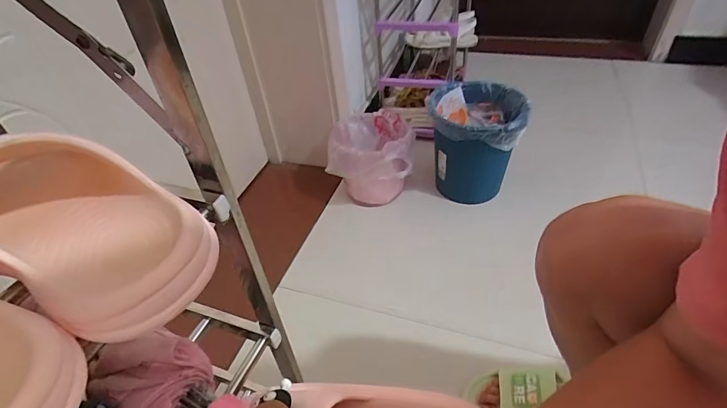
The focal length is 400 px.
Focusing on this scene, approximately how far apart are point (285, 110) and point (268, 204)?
1.023ft

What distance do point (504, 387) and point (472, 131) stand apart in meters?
0.529

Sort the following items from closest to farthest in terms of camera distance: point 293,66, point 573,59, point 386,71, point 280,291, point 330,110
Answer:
point 280,291 → point 293,66 → point 330,110 → point 386,71 → point 573,59

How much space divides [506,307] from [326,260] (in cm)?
43.9

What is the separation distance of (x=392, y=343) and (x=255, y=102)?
878 millimetres

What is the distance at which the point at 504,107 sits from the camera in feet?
3.316

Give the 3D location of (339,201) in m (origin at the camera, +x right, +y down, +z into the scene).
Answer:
(-0.067, -0.008, 1.104)

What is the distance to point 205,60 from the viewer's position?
127.9 centimetres

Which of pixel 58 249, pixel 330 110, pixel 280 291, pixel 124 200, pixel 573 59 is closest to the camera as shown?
pixel 58 249

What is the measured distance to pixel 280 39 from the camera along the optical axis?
1096mm

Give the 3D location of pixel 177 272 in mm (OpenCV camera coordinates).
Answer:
(-86, 32, 183)

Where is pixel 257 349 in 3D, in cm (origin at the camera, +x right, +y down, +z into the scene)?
(-9.7, 13.3, 36.2)

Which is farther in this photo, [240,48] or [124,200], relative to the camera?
[240,48]

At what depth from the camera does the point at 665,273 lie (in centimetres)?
31.2

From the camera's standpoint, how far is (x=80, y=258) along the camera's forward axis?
198mm

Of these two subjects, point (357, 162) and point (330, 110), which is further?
point (330, 110)

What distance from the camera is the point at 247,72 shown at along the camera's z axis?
3.921ft

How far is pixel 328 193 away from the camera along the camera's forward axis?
1.242m

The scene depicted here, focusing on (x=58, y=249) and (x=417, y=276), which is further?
(x=417, y=276)

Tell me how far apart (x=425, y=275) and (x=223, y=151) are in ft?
3.417

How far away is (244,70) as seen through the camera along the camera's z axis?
1205 millimetres

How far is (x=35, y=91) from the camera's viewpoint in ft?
2.011

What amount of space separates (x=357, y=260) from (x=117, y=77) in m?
0.838
